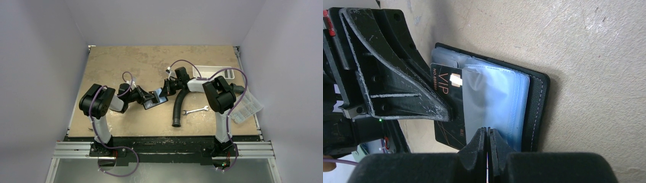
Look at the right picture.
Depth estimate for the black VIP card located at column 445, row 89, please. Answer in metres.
0.167 m.
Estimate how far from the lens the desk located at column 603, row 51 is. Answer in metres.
0.090 m.
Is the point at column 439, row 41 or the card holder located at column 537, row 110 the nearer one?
The card holder located at column 537, row 110.
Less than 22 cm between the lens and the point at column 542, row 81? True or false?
True.
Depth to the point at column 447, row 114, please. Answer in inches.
6.2 in.
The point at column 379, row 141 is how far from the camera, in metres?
0.499 m.
